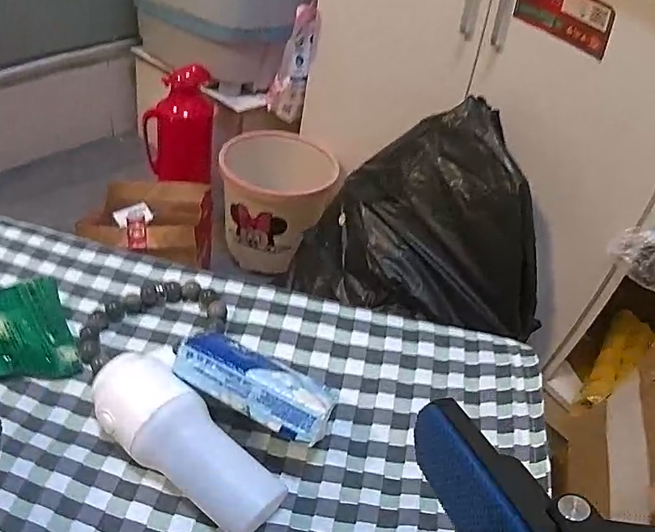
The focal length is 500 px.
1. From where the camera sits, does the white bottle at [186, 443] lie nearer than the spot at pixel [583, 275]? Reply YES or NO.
YES
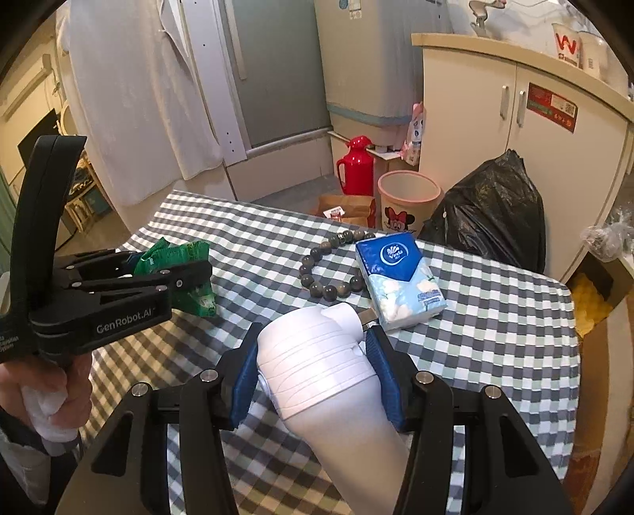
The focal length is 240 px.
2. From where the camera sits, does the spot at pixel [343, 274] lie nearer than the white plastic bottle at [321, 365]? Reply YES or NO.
NO
